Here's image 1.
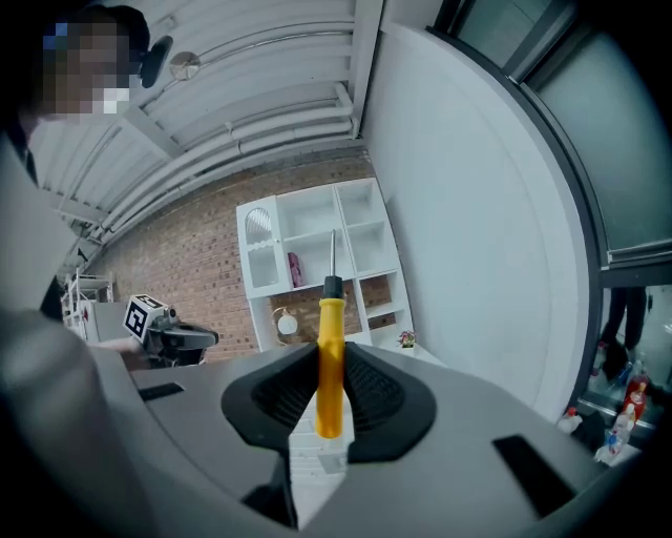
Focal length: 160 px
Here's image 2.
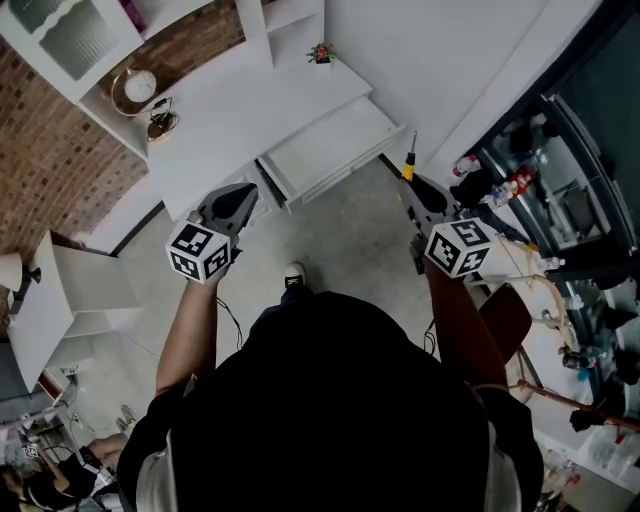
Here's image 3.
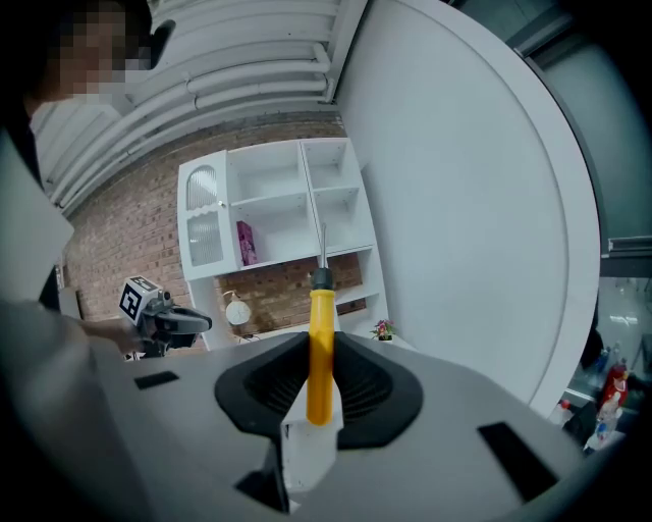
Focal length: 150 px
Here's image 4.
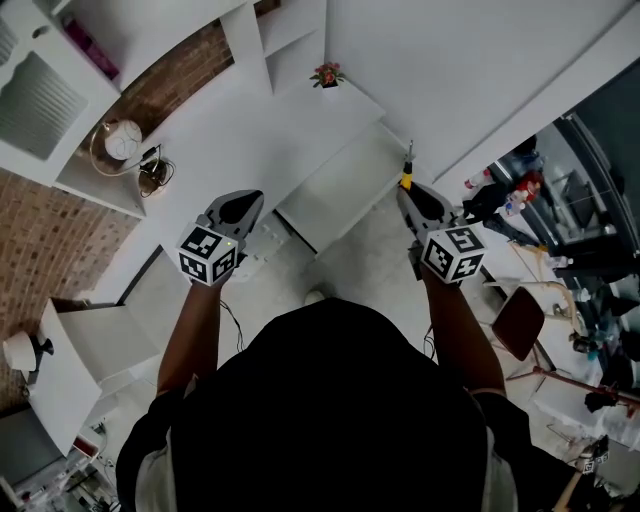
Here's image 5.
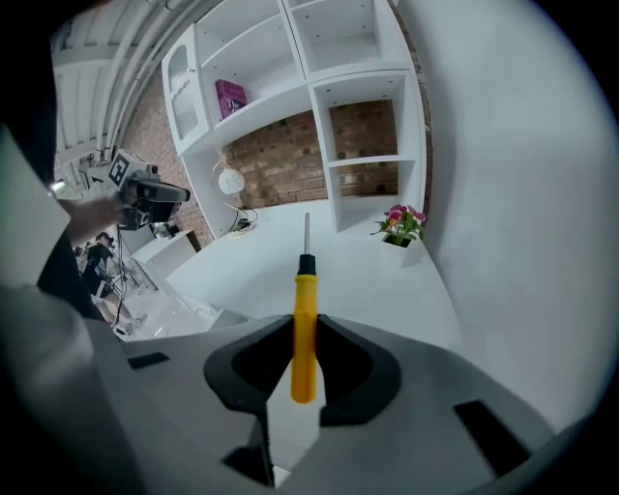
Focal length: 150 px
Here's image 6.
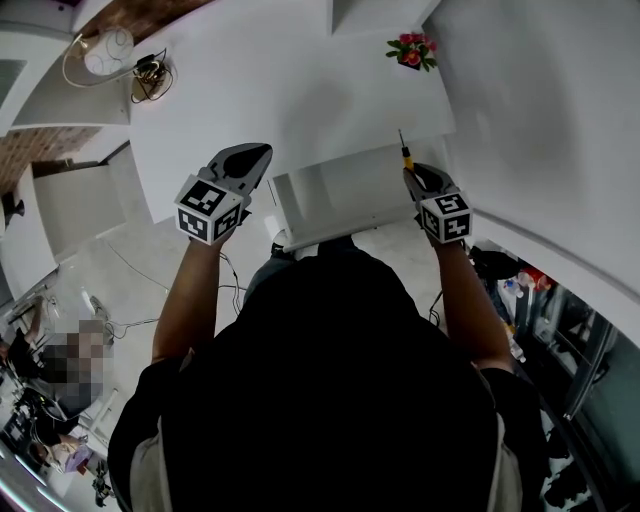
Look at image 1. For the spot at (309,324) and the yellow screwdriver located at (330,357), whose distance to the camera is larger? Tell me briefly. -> It's the spot at (309,324).
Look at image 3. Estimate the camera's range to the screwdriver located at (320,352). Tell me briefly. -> Approximately 10.2 centimeters.
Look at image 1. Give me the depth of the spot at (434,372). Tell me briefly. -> Around 6.2 centimeters.
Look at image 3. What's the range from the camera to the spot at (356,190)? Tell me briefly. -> Close to 83.4 centimeters.
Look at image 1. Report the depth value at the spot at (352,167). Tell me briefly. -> 142.5 centimeters.
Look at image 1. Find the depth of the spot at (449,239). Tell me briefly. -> Its depth is about 68.9 centimeters.
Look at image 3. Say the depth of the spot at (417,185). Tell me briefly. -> That's 61.9 centimeters.
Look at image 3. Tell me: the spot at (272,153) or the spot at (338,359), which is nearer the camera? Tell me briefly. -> It looks like the spot at (338,359) is nearer.
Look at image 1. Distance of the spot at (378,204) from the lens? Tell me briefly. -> 106.9 centimeters or so.
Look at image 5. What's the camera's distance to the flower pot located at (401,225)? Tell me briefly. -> Its depth is about 31.0 centimeters.
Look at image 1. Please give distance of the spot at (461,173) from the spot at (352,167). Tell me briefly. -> 115.0 centimeters or so.
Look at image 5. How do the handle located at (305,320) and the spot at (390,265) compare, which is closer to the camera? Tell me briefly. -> The handle located at (305,320), it seems.
